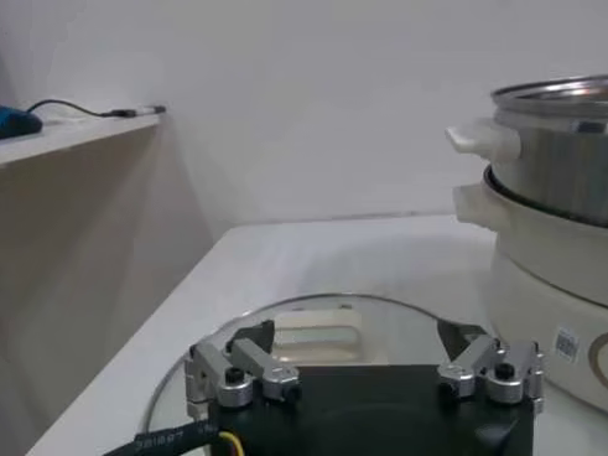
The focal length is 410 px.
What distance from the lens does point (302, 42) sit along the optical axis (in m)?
0.64

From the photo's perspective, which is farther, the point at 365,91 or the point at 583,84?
the point at 365,91

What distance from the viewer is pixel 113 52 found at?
0.69 m

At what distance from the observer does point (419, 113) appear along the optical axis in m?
0.65

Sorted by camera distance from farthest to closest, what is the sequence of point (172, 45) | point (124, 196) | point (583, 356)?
point (124, 196) → point (172, 45) → point (583, 356)

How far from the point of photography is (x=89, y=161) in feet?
2.51

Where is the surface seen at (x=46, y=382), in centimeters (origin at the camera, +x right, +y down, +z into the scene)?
(-60.3, 36.2, 99.0)

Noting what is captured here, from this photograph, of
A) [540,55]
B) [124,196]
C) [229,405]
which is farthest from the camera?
[124,196]

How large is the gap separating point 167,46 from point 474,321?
0.62 m

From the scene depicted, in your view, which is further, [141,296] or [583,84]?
[141,296]

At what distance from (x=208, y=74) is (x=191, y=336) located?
0.43 m

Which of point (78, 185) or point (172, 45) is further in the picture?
point (78, 185)

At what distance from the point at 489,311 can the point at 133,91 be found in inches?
25.59

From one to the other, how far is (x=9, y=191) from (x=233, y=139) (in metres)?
0.46

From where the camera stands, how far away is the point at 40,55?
714 millimetres

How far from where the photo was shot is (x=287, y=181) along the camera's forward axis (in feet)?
2.39

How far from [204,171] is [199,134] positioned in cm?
6.5

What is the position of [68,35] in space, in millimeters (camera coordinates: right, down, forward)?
(-382, -314, 695)

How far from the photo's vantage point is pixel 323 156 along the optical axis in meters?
0.70

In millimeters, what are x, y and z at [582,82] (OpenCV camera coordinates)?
(295, -154, 412)

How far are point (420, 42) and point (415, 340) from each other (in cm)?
45.7

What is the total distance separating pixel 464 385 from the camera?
0.15 metres

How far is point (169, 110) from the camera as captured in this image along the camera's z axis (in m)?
0.71
